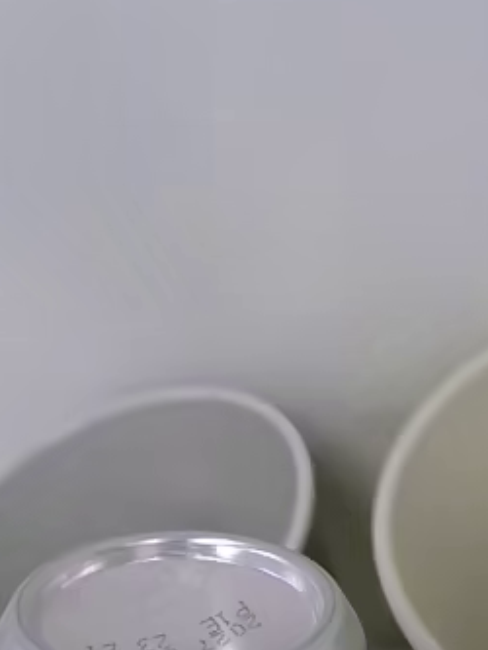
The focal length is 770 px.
Input: How far is point [194, 180] from where the picture was taken (cm)?
Output: 33.3 cm
Input: If you measured from the camera, would point [227, 30] or point [135, 342] be closer?
Output: point [227, 30]
Input: camera to point [319, 6] distance pls
Use cm.
Output: 28.6 cm
Input: Depth estimate for point [270, 94], please. Use cm.
Output: 30.5 cm
Input: Camera-to-point [397, 61] range (cm)?
Output: 28.6 cm
Input: Kindly provide the distance between point [227, 30] and point [393, 198]. Use cm.
Output: 8.8 cm
Input: Taking 40 cm as the threshold, is point [393, 198] beyond it from the camera?
Output: no
